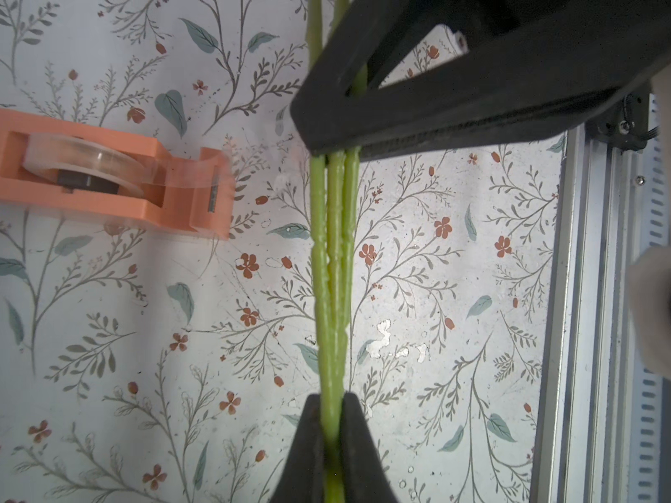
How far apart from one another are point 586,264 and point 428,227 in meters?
0.170

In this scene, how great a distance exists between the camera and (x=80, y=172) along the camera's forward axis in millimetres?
134

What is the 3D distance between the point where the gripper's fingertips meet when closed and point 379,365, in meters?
0.137

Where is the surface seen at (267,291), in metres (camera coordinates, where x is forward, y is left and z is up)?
(0.211, 0.051, -0.028)

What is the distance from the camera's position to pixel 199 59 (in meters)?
0.211

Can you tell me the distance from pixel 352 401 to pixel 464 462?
0.708 ft

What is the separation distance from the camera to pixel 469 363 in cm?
24.0

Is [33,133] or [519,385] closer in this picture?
[33,133]

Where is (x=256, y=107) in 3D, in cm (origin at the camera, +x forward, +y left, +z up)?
(21.7, 6.1, 10.4)

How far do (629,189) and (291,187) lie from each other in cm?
34.4

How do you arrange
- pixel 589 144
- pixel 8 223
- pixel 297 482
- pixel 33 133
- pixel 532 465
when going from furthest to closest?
pixel 589 144, pixel 532 465, pixel 8 223, pixel 33 133, pixel 297 482

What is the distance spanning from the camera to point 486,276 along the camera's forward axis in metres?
0.248

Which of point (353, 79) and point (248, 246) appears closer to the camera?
point (353, 79)

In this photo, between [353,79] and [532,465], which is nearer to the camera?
[353,79]

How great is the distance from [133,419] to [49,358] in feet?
0.213

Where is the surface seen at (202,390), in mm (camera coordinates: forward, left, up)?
(200, 93, -91)

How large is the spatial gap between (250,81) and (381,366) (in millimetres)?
232

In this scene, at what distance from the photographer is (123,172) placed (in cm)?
14.5

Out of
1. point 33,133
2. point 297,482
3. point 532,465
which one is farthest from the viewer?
point 532,465

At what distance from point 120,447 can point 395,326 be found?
205mm

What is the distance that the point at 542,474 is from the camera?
248 mm

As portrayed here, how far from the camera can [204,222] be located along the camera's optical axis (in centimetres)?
16.7

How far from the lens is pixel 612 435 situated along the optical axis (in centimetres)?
26.5

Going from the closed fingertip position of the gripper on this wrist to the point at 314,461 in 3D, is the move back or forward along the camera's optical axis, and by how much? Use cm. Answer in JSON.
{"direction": "back", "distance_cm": 3.0}

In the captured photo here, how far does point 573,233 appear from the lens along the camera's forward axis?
26.8 centimetres

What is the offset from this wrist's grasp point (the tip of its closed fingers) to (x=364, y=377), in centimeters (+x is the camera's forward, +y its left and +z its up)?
(12.5, -2.1, -4.2)

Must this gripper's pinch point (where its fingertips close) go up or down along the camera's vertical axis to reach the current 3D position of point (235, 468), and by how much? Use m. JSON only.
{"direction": "down", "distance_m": 0.094}
